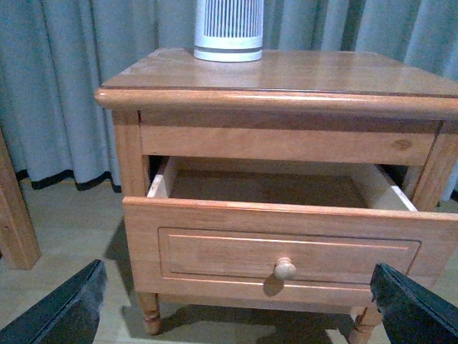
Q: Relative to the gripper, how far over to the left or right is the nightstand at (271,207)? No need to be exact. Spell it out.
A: Six centimetres to the right
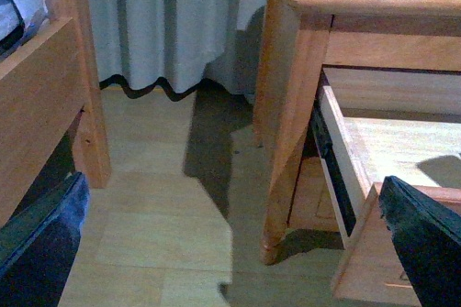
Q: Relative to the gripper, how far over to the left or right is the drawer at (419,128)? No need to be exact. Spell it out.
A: Twenty-five centimetres to the right
